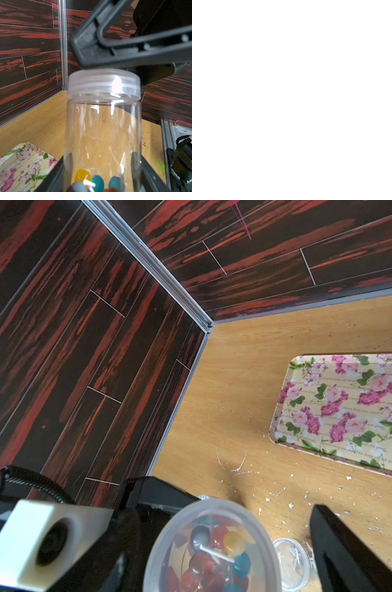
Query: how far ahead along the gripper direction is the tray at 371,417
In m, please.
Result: approx. 0.282 m
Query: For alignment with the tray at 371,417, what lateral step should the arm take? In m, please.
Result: right: 0.275 m
